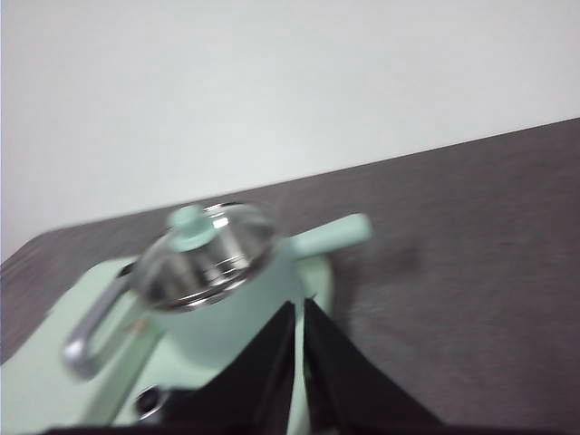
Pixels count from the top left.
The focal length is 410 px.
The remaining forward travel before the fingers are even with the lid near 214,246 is 25.7 centimeters.
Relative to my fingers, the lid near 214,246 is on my left.
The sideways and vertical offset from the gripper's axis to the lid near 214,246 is 8.2 centimeters to the left and 10.1 centimeters down.
